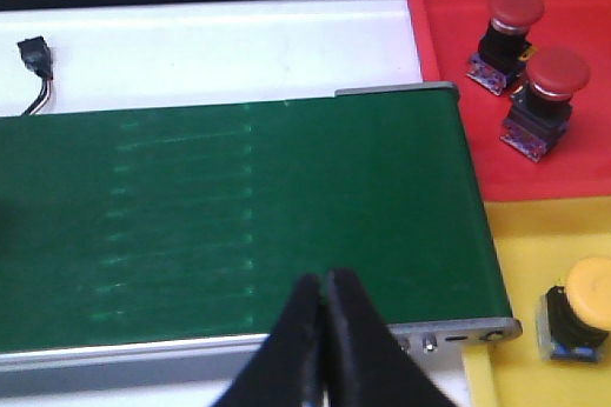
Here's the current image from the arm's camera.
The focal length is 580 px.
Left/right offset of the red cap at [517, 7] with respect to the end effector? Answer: right 5.0 inches
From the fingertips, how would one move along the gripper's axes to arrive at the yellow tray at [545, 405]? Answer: right 4.7 inches / down 6.7 inches / forward 6.2 inches
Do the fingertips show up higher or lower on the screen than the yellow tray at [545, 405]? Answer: higher
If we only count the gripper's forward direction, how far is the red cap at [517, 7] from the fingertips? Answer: 12.2 inches
